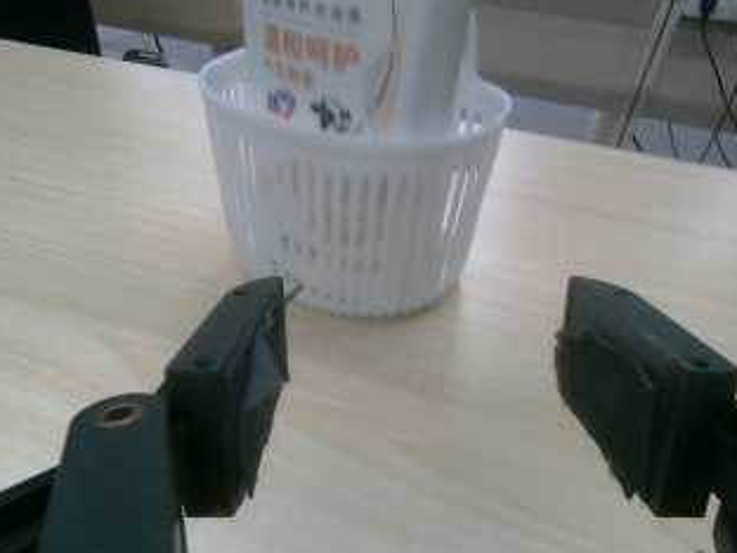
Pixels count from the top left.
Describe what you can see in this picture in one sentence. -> A white slotted basket holding a white package with orange Chinese text stands on a light wood-grain table, with my two black gripper fingers in the foreground.
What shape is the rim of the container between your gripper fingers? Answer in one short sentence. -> The rim is rounded, like an oval.
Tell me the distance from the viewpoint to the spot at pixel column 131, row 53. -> 233.6cm
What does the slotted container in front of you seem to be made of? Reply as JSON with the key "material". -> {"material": "plastic"}
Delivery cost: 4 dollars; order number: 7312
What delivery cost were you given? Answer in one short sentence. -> The delivery cost is 4 dollars.
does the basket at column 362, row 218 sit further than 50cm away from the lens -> Nope
